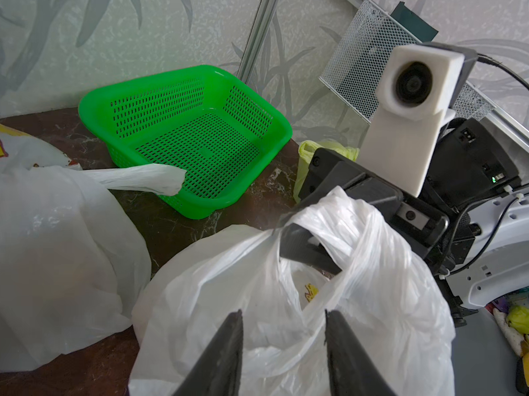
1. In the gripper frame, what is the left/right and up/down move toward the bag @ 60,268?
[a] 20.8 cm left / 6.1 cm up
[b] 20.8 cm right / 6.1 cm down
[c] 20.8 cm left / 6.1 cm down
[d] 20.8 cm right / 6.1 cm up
c
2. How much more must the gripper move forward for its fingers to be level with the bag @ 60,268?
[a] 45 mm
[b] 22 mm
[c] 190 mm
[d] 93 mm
d
